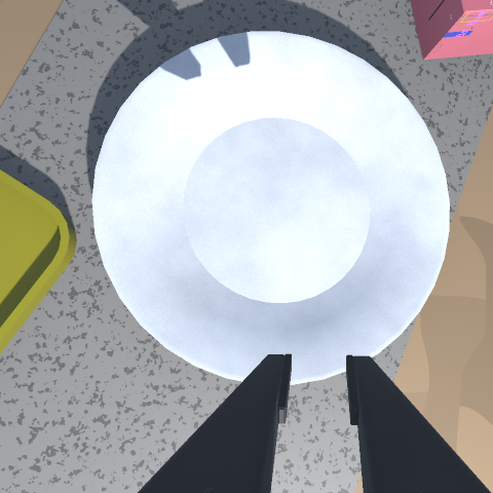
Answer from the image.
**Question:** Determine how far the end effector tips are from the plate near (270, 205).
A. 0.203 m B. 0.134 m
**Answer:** B. 0.134 m

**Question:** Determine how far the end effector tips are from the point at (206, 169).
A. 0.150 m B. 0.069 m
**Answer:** A. 0.150 m

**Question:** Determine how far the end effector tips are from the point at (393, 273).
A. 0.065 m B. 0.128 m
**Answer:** B. 0.128 m

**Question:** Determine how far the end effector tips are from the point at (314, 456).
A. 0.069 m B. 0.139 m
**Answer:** B. 0.139 m

